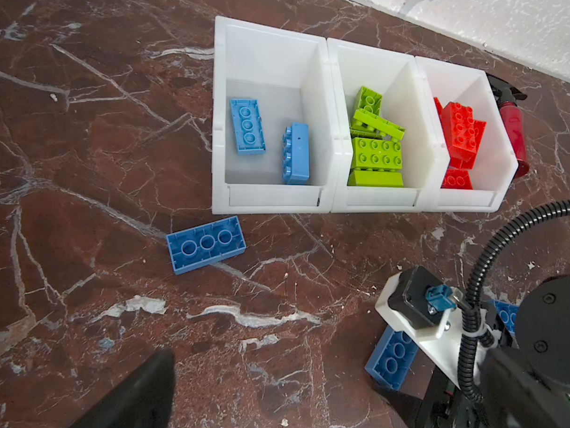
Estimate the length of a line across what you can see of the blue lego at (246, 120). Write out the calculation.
Actual size ≈ 6.6 cm
Edge pixels: (243, 99), (252, 154)
Apparent size = √((252 − 243)² + (154 − 99)²) = 56 px
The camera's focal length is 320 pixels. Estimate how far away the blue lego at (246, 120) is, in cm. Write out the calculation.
Distance = focal length × actual size ÷ apparent size = 320 × 6.6 ÷ 56 = 37.7 cm
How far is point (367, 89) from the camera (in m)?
0.430
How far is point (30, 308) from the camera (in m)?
0.250
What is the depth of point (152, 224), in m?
0.302
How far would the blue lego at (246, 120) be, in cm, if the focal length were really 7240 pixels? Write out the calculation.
Distance = focal length × actual size ÷ apparent size = 7240 × 6.6 ÷ 56 = 853.3 cm
